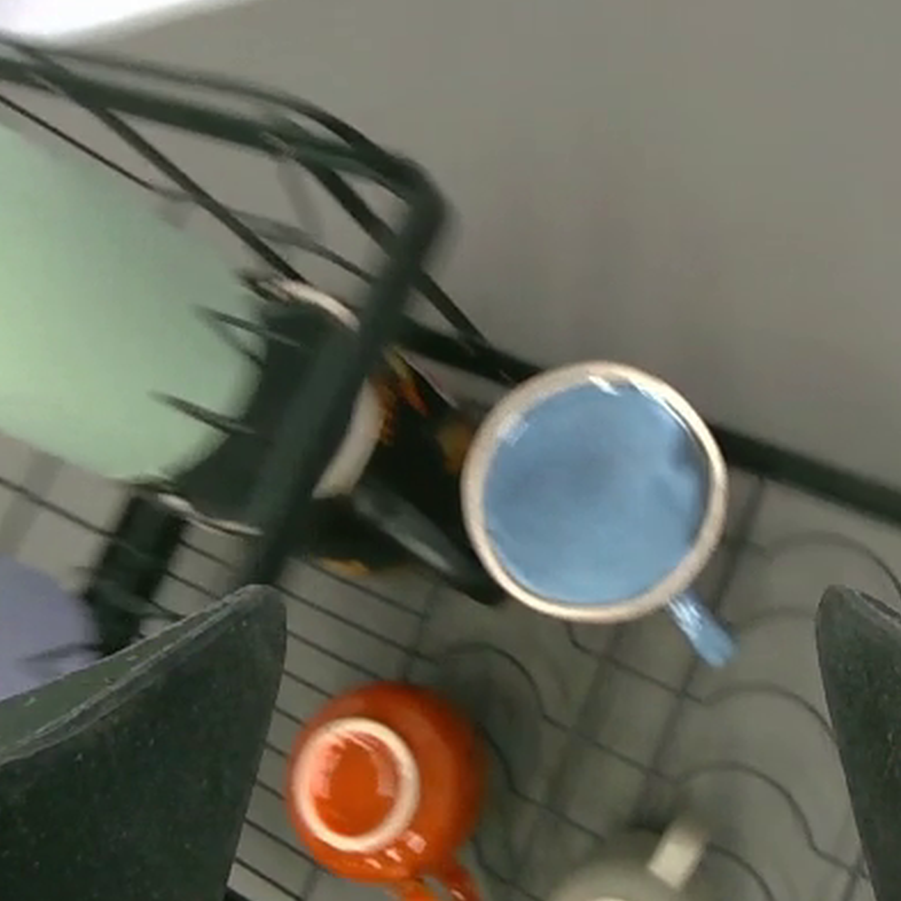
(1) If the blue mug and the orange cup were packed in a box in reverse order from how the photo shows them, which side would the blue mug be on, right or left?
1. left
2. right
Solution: 1
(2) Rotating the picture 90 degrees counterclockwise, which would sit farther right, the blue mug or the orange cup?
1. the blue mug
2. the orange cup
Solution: 2
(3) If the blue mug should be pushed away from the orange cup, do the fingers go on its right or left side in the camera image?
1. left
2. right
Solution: 1
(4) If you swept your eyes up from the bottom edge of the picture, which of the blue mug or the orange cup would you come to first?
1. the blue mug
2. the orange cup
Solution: 2
